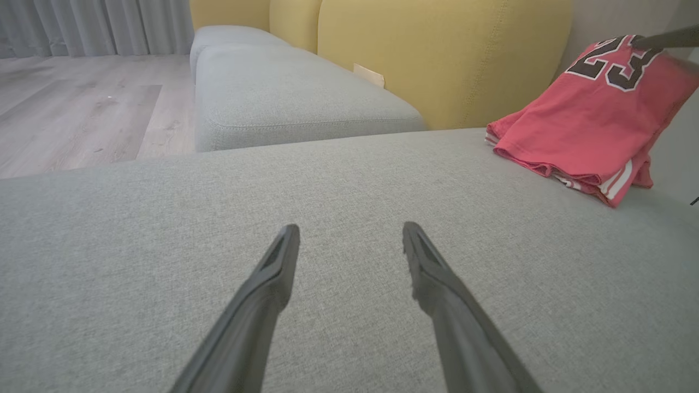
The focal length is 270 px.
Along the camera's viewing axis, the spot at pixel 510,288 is 0.19 m out.
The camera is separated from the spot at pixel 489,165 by 0.36 m.
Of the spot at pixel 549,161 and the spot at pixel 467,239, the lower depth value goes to the spot at pixel 467,239.
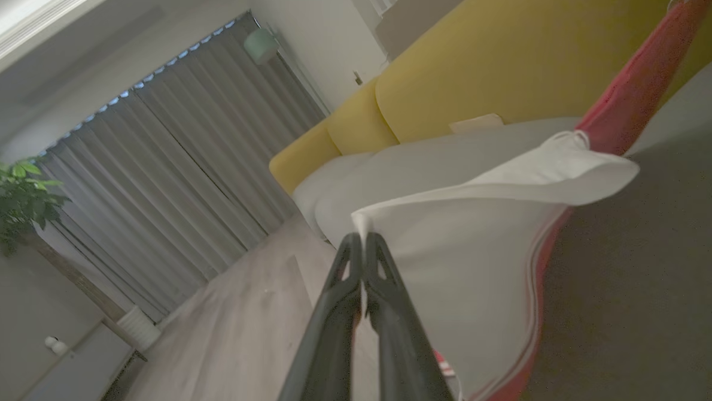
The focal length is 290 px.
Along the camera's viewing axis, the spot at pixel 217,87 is 3.31 m out.
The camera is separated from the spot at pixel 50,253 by 2.41 m.
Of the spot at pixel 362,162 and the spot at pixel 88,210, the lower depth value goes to the spot at pixel 362,162.
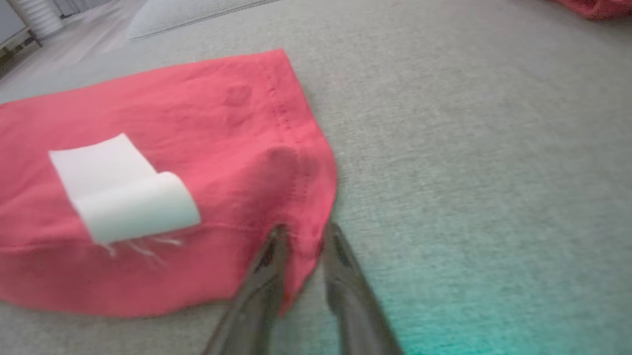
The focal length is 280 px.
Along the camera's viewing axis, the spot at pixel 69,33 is 2.41 m out.
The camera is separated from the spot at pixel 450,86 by 0.14 m.
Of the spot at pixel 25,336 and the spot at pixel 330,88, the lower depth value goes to the spot at pixel 25,336.
